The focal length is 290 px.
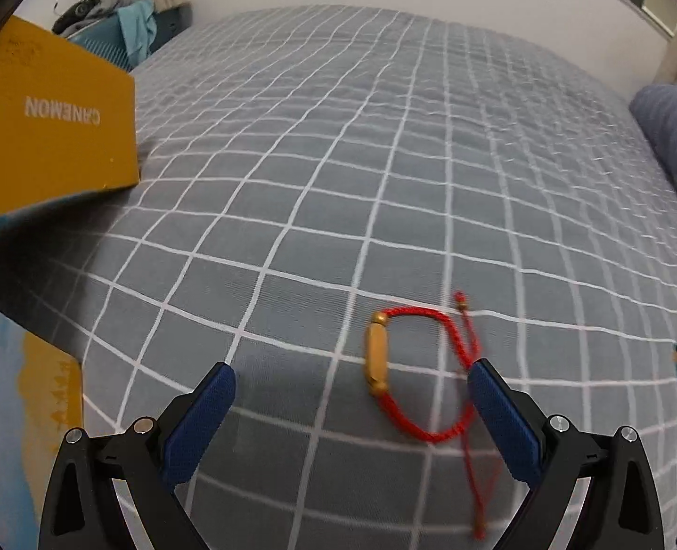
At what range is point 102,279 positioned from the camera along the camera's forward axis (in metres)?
0.147

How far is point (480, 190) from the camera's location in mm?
200

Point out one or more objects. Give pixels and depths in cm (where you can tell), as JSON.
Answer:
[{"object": "grey checked bedspread", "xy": [353, 165], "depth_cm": 21.1}, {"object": "yellow box", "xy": [52, 123]}, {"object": "gold bar", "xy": [376, 359], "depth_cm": 12.2}]

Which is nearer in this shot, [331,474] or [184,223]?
[331,474]

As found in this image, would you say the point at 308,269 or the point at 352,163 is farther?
the point at 352,163

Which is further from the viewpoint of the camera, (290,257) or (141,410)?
(290,257)

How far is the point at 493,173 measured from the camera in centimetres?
21.6

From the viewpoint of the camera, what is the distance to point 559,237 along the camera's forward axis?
0.176 meters

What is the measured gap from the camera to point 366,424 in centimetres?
10.9

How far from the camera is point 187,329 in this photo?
13.3cm

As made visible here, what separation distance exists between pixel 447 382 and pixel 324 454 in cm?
6.3

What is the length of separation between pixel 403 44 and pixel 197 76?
415 millimetres

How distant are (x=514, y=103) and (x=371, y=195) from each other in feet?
1.173

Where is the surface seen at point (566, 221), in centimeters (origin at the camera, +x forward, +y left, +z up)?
(18.8, -19.2, 4.9)

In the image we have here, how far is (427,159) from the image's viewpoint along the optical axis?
0.221 m

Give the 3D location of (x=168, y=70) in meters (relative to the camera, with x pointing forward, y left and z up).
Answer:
(0.465, 0.402, 0.482)

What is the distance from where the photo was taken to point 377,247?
6.44 inches

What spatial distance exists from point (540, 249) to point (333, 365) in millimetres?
160
